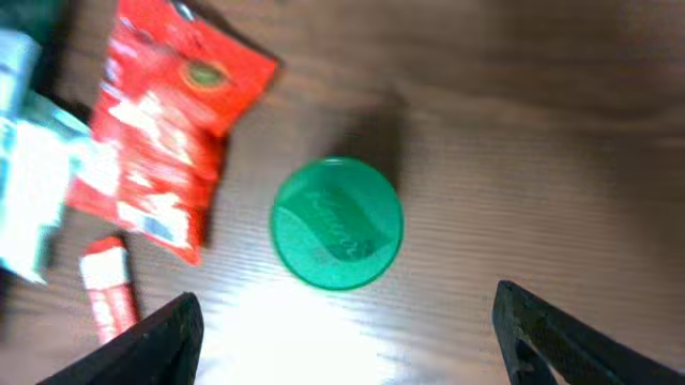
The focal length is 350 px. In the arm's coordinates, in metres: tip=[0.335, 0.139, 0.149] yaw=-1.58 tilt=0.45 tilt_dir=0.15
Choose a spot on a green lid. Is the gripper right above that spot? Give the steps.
Green lid: at (336, 214)
Where the gripper would land: (351, 267)
Gap right in the picture ≈ -0.007 m
Gap up in the picture ≈ 0.026 m
Picture right, in the arm's axes = (cos(yaw), sin(yaw)) = (cos(-1.58), sin(-1.58)) = (-0.009, -1.000)
Picture up, in the arm's axes = (-sin(yaw), cos(yaw)) = (1.000, -0.009)
Move = gap right × picture right + gap up × picture up = -0.007 × (-0.009, -1.000) + 0.026 × (1.000, -0.009) = (0.026, 0.007) m
Goal = tip + move = (0.335, 0.139) + (0.026, 0.007) = (0.361, 0.146) m
Distance to move = √(0.026² + 0.007²) = 0.027 m
Lined up (within 0.02 m)? 0.027 ≥ 0.02, so no
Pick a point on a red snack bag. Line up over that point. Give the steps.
Red snack bag: at (186, 78)
Where the gripper would land: (351, 267)
Gap right in the picture ≈ -0.107 m
Gap up in the picture ≈ 0.108 m
Picture right, in the arm's axes = (cos(yaw), sin(yaw)) = (cos(-1.58), sin(-1.58)) = (-0.009, -1.000)
Picture up, in the arm's axes = (-sin(yaw), cos(yaw)) = (1.000, -0.009)
Move = gap right × picture right + gap up × picture up = -0.107 × (-0.009, -1.000) + 0.108 × (1.000, -0.009) = (0.109, 0.106) m
Goal = tip + move = (0.335, 0.139) + (0.109, 0.106) = (0.444, 0.245) m
Distance to move = √(0.109² + 0.106²) = 0.152 m
Lined up already (within 0.02 m)? 0.152 ≥ 0.02, so no
